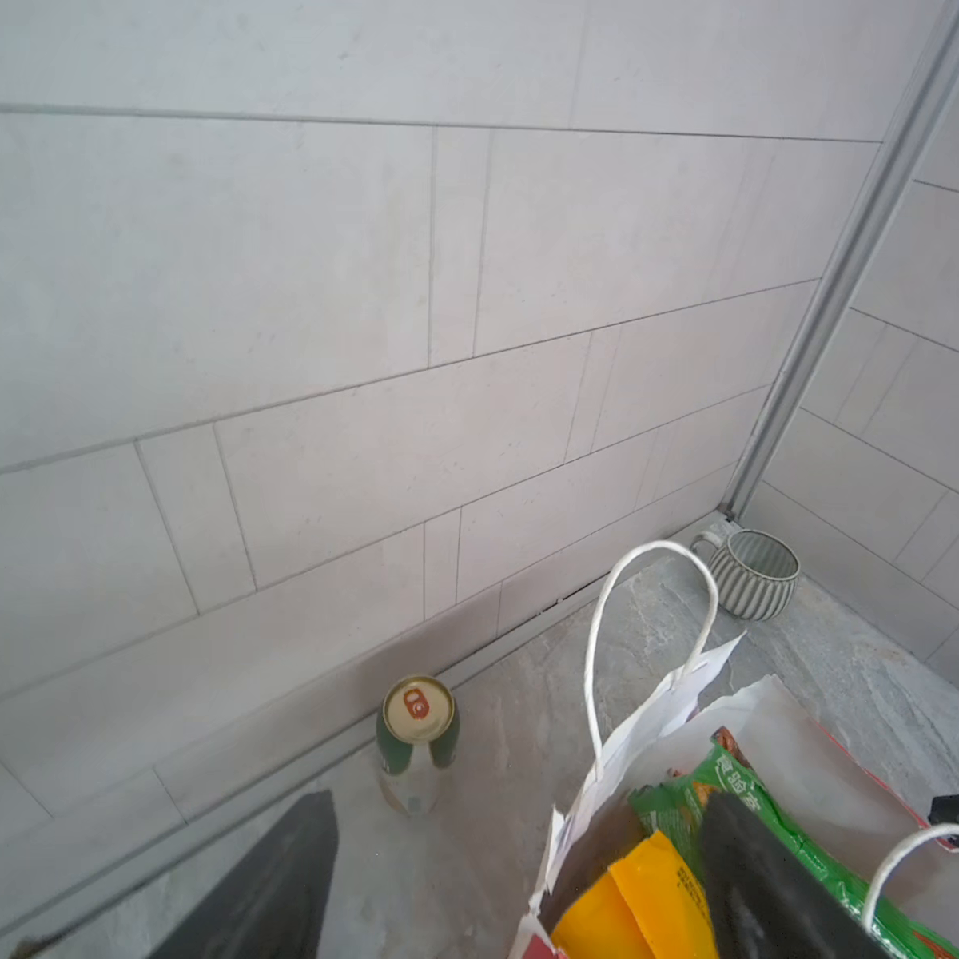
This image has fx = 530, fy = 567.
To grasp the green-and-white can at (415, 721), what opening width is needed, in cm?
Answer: roughly 6.0 cm
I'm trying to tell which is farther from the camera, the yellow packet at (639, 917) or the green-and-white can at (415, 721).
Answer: the green-and-white can
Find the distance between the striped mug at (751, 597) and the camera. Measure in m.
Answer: roughly 0.650 m
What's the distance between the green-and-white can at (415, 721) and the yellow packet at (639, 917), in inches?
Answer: roughly 7.9 in
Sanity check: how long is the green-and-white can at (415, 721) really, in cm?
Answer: roughly 11.4 cm
